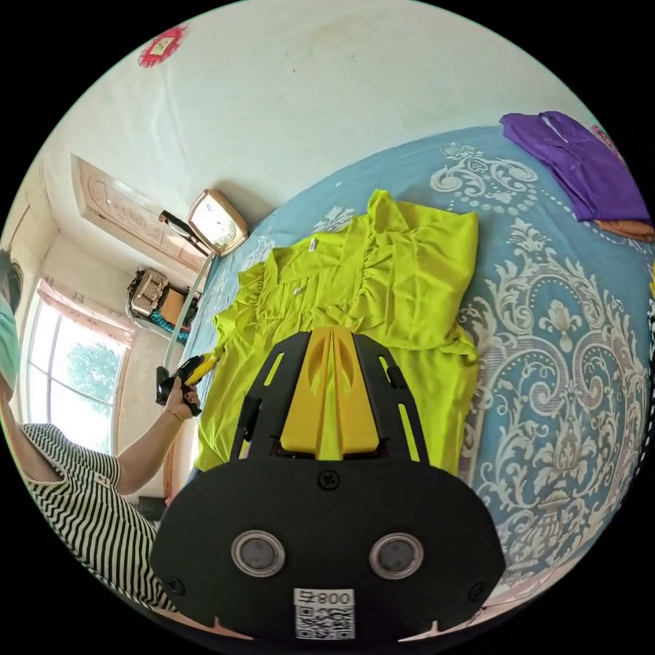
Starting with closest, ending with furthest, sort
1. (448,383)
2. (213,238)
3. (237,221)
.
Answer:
(448,383) → (237,221) → (213,238)

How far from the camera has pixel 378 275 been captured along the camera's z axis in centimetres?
36.6

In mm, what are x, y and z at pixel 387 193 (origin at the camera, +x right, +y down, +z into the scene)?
(144, -339, 383)

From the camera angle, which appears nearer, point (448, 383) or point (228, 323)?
point (448, 383)

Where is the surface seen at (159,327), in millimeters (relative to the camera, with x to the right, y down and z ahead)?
(-2877, -75, 2507)

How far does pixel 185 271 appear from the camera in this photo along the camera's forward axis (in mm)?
2336

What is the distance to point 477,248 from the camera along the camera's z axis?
0.264 meters

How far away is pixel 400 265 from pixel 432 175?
0.371m

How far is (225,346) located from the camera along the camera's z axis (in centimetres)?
66.5

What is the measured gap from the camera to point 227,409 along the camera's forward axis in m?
0.534

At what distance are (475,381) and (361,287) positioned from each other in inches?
10.85

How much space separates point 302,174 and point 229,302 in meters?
0.788

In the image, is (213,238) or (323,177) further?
(213,238)

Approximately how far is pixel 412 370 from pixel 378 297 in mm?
152

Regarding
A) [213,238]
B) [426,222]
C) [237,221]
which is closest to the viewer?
[426,222]

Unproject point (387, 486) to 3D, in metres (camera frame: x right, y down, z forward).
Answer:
(0.017, 0.044, 0.043)

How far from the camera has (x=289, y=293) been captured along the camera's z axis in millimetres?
566

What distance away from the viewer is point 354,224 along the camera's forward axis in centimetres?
48.5

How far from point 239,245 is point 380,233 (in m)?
1.207

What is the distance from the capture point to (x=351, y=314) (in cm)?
38.3

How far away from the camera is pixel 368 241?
41.4 cm

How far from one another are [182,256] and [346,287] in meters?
2.726

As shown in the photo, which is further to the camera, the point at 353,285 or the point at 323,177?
the point at 323,177
